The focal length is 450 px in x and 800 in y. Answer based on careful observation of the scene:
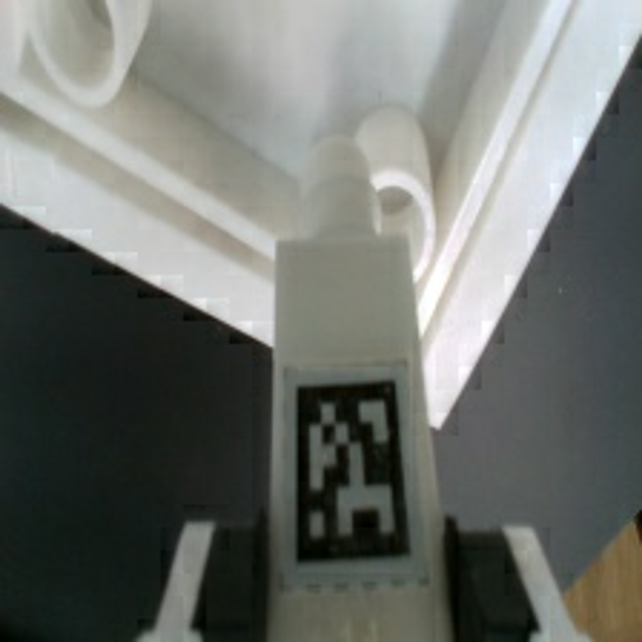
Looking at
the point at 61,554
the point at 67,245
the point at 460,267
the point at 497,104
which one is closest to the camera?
the point at 497,104

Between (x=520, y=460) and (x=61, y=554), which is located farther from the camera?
(x=61, y=554)

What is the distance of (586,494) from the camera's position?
268 mm

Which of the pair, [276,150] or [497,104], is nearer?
[497,104]

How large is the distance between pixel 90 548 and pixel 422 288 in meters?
0.277

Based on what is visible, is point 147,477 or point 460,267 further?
point 147,477

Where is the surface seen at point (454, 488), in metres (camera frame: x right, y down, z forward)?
(0.078, 0.059, 0.274)

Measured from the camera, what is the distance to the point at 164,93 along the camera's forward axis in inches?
7.28

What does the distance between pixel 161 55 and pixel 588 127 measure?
0.154 m

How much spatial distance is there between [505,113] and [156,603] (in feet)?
1.073

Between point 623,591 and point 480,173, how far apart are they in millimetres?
1734

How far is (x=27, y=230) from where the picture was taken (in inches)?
8.68

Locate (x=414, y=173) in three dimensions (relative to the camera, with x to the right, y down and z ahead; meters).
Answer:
(0.032, -0.029, 0.164)

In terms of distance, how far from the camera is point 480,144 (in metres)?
0.160

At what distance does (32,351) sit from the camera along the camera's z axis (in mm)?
254

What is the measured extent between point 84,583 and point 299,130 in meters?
0.290

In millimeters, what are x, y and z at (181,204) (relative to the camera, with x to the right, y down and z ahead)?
(-57, -25, 181)

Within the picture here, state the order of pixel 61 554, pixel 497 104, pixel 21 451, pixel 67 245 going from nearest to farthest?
pixel 497 104 → pixel 67 245 → pixel 21 451 → pixel 61 554

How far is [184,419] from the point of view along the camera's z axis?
267 millimetres

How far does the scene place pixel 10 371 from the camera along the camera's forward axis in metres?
0.261

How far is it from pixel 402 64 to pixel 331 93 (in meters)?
0.028

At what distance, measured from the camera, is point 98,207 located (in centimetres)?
17.6

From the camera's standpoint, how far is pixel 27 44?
15.5 cm
